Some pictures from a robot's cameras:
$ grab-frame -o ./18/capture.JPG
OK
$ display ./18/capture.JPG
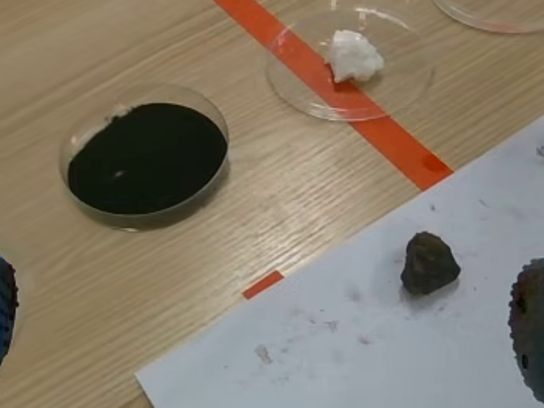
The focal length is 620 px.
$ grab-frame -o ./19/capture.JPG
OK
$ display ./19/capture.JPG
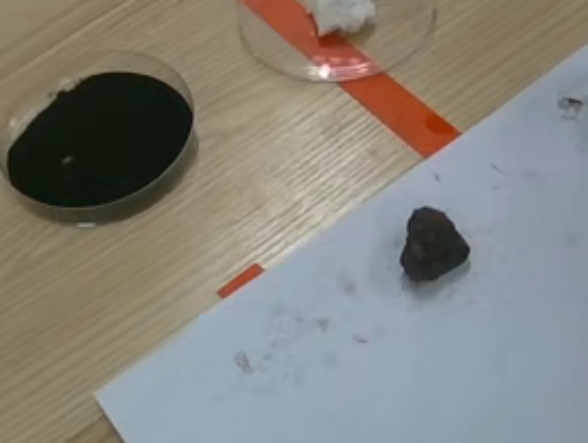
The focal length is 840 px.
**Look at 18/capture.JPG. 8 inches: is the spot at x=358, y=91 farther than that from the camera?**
Yes

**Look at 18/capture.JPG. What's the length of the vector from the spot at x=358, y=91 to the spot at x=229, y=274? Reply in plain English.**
Straight line: 5.2 inches.

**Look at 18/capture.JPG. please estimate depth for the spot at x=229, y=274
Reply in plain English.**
It's roughly 11.1 inches from the lens.

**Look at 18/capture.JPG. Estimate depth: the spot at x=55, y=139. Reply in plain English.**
About 13.3 inches from the camera.

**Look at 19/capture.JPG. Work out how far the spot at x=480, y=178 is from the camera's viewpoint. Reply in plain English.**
13.5 inches or so.

